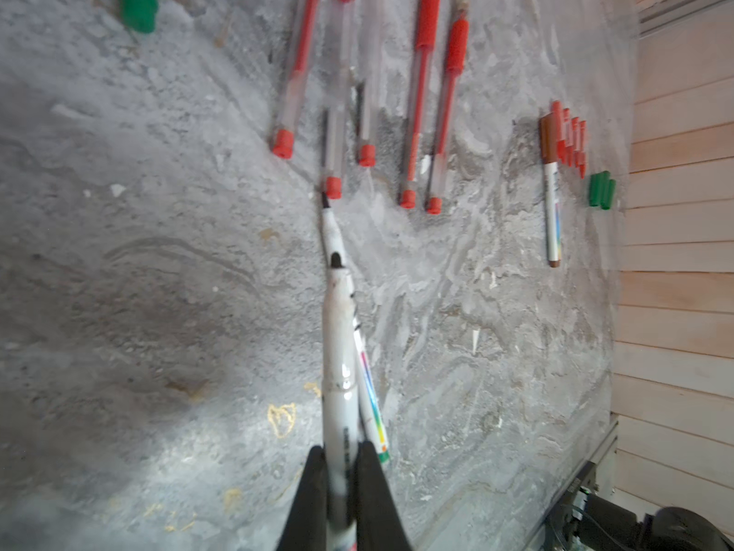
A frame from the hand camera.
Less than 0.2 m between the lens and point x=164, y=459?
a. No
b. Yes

b. Yes

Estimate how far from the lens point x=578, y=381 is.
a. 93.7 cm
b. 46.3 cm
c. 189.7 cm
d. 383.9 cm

b. 46.3 cm

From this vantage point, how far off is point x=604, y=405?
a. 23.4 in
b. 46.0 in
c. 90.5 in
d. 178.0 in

a. 23.4 in

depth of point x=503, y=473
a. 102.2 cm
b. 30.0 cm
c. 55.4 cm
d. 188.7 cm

b. 30.0 cm

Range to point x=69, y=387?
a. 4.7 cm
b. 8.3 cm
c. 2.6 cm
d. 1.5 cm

b. 8.3 cm

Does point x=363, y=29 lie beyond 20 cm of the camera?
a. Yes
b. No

b. No

